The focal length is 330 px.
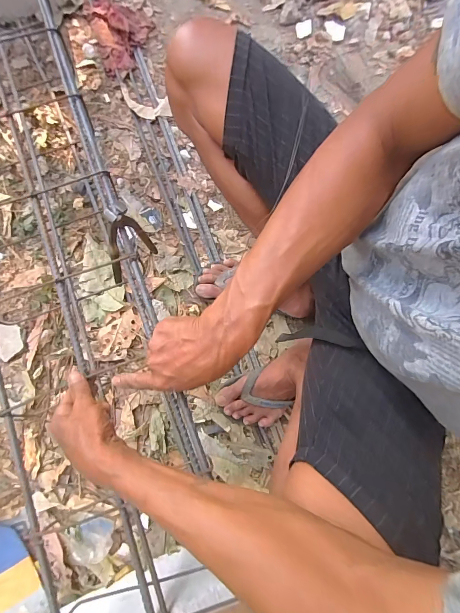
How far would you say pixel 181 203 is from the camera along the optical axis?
782 millimetres

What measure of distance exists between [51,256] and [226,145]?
0.303 metres

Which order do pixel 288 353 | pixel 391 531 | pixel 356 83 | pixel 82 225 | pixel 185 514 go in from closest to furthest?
1. pixel 185 514
2. pixel 391 531
3. pixel 288 353
4. pixel 82 225
5. pixel 356 83

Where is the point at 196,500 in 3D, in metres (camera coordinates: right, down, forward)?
(-0.033, 0.173, 0.288)

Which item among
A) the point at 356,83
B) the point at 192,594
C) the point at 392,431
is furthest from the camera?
the point at 356,83

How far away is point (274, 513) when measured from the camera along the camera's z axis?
0.288 metres

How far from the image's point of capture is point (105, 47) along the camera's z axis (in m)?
0.825

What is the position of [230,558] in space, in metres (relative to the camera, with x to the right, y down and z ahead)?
(-0.003, 0.197, 0.257)

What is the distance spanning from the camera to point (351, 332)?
0.493 metres

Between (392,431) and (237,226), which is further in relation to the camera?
(237,226)

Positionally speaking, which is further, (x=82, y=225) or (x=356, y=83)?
(x=356, y=83)

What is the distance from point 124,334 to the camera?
2.253 ft

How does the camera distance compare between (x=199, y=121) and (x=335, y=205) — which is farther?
(x=199, y=121)

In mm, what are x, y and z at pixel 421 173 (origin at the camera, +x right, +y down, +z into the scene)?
(151, -108, 300)

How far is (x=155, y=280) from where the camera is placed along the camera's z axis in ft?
2.374

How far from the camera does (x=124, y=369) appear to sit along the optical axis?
0.683 meters

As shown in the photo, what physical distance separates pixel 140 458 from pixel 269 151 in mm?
438

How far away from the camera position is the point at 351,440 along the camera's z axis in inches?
15.21

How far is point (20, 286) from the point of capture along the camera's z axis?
0.658 m

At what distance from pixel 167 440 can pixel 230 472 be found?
141 millimetres

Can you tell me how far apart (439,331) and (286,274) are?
0.131 metres

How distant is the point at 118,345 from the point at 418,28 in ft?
3.739

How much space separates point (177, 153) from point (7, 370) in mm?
636
